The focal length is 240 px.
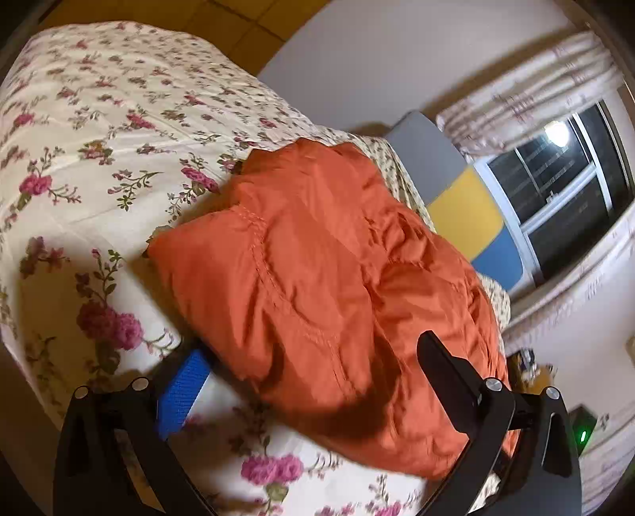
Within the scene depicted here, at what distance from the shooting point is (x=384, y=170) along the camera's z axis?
101.2 cm

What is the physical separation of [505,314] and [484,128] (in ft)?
3.414

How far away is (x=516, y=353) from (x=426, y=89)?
1985 millimetres

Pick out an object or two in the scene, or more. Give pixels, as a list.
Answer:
- floral bedspread (99, 131)

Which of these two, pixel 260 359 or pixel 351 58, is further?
pixel 351 58

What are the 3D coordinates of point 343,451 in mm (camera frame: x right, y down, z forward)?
(13, 95, 99)

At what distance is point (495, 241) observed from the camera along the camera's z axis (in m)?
1.066

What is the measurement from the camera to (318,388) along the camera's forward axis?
87 millimetres

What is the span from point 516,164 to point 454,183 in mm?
831

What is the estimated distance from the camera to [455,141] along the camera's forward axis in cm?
104.2

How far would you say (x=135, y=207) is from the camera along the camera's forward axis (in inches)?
4.19

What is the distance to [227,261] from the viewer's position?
8.5cm

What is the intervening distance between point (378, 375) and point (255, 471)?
2.90 inches

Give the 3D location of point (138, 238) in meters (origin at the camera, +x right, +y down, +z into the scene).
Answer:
(-0.091, -0.014, 0.100)

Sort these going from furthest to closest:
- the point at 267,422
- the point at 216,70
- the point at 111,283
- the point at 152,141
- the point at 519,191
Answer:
the point at 519,191
the point at 216,70
the point at 152,141
the point at 267,422
the point at 111,283

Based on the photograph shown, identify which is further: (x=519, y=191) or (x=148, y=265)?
(x=519, y=191)

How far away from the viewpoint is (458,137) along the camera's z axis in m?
1.023

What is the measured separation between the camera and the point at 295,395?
0.280 feet
